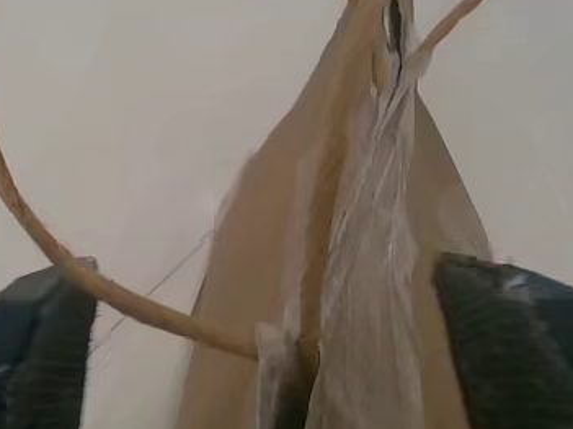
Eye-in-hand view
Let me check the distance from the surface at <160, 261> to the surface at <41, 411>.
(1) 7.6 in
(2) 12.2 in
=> 1
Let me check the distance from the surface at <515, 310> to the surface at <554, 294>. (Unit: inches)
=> 0.2 in
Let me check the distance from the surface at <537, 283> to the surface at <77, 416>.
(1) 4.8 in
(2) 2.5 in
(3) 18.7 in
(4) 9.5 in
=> 2
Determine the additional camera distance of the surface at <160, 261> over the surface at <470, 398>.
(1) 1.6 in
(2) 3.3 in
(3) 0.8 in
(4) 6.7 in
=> 4
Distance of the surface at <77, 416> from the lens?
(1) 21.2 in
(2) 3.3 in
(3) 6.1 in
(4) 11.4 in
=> 2
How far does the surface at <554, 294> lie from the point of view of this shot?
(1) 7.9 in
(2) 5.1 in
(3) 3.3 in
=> 3
